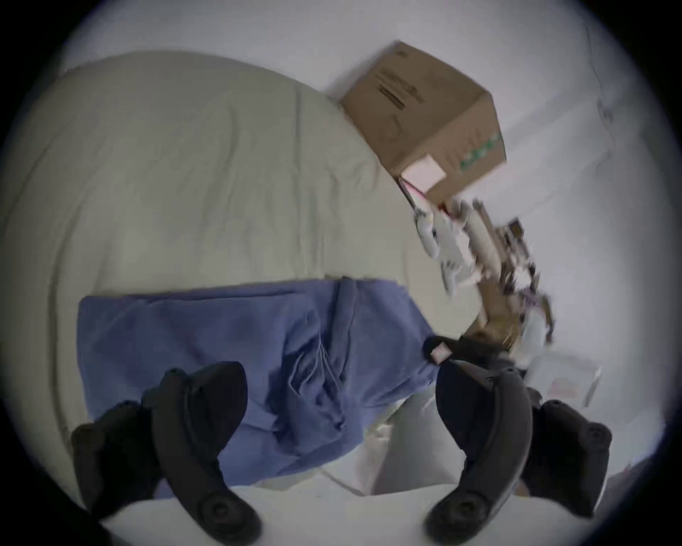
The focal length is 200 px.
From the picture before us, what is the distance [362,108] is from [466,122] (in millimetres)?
474

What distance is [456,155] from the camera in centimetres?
61.9

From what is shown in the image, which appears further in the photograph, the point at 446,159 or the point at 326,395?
the point at 446,159

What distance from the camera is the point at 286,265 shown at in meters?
0.22

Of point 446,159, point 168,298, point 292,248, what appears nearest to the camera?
point 168,298

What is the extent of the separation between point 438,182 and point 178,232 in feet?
3.06

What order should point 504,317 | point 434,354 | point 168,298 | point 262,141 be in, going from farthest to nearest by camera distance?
point 504,317 > point 262,141 > point 434,354 > point 168,298

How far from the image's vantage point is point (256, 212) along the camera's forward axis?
22.6cm

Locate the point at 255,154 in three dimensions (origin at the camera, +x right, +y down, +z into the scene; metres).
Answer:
(-0.135, -0.189, 0.265)

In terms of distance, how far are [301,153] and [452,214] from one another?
0.97 metres

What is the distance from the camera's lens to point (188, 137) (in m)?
0.19

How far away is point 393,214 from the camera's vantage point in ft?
1.61

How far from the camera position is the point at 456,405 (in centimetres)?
6.7

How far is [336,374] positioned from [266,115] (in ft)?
1.66

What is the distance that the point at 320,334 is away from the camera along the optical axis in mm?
216

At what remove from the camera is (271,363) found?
16.7cm

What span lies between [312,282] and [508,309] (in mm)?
1536

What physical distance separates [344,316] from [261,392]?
0.411 feet

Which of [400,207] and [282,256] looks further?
[400,207]

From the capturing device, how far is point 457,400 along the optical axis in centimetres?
6.8

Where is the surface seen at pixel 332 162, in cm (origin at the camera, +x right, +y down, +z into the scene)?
(-1.9, -24.7, 40.7)

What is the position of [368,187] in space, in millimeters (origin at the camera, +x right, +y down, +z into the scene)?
(68, -212, 468)
